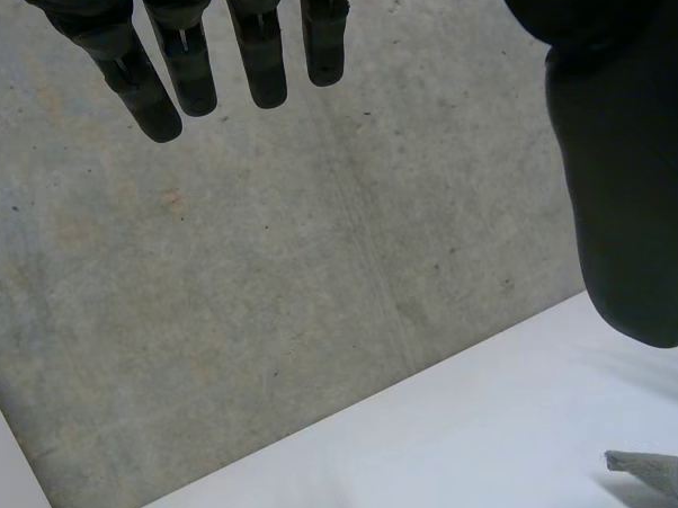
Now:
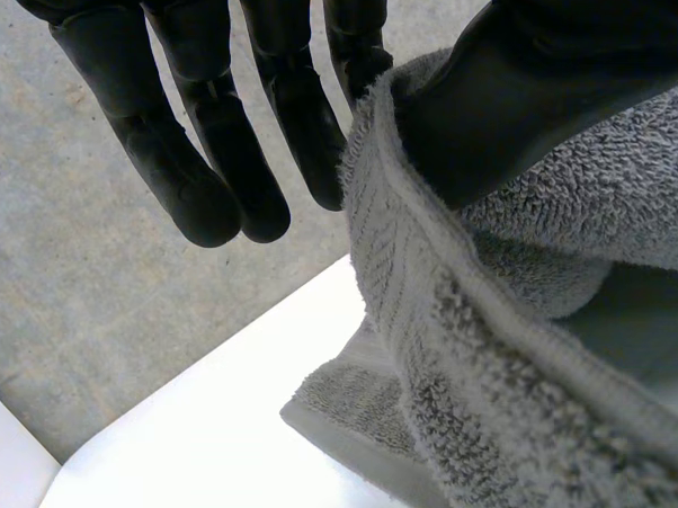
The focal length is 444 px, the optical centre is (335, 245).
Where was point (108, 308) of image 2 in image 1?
[154, 399]
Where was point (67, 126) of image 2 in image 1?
[156, 223]
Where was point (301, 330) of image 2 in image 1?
[339, 484]
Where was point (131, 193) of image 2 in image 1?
[200, 294]
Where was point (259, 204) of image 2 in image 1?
moved
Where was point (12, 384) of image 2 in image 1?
[49, 458]
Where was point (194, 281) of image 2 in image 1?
[240, 387]
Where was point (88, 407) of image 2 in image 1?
[112, 492]
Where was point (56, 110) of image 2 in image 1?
[151, 208]
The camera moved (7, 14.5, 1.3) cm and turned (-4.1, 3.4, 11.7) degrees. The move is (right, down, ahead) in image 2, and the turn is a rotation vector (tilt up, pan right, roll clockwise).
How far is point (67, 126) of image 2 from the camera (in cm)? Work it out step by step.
In image 1: (156, 223)
Lens distortion: small
Corrected for the turn = (156, 223) rotated by (4.1, -3.4, -11.7) degrees = (120, 231)
Shift in y = 231 - 126 = 105 px
Pixels from centre = 231 - 245 = -14 px
Depth = (focal length * move down - pixels from centre * move ahead) / shift = (444 * 14.5 - (-14) * 1.3) / 105 = (6438 - (-18.2)) / 105 = 6456.2 / 105 = 61.5 cm
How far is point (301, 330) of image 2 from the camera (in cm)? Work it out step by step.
In image 1: (339, 484)
Lens distortion: small
Corrected for the turn = (339, 484) rotated by (4.1, -3.4, -11.7) degrees = (357, 441)
Shift in y = 441 - 330 = 111 px
Pixels from centre = 441 - 245 = 196 px
Depth = (focal length * move down - pixels from centre * move ahead) / shift = (444 * 14.5 - 196 * 1.3) / 111 = (6438 - 254.8) / 111 = 6183.2 / 111 = 55.7 cm
